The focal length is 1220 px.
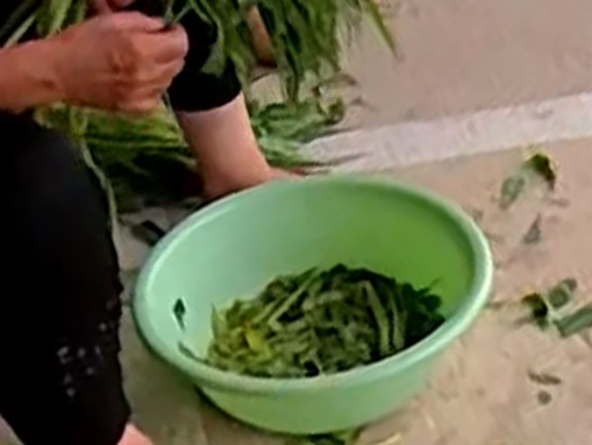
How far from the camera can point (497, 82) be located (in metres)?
1.82

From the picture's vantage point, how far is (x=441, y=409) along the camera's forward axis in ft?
3.98

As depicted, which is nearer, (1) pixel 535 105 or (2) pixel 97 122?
(2) pixel 97 122

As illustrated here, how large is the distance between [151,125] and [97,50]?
0.50 metres

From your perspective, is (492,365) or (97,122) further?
(97,122)

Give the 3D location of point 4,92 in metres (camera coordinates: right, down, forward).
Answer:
(-0.242, -0.107, 0.994)

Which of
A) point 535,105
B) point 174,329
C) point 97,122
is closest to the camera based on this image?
point 174,329

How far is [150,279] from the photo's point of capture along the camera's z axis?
48.84 inches

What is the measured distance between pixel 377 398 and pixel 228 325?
205mm

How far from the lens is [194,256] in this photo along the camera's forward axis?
133.4 centimetres

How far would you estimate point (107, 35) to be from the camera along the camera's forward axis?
3.365 feet

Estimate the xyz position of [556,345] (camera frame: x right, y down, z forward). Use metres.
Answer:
(0.268, 0.126, 1.283)

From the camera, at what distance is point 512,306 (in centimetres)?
133.8

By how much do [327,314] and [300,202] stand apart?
124 mm

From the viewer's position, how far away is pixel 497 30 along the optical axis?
6.326ft

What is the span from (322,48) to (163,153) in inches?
19.68

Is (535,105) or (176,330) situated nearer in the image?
(176,330)

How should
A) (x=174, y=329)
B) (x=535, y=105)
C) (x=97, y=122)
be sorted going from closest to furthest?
(x=174, y=329) < (x=97, y=122) < (x=535, y=105)

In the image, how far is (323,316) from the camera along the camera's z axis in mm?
1327

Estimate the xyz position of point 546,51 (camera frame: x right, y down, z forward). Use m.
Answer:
(0.383, -0.261, 1.867)

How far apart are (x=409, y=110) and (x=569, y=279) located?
0.49m

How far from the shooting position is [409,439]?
1.19m

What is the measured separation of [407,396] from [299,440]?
0.381 feet
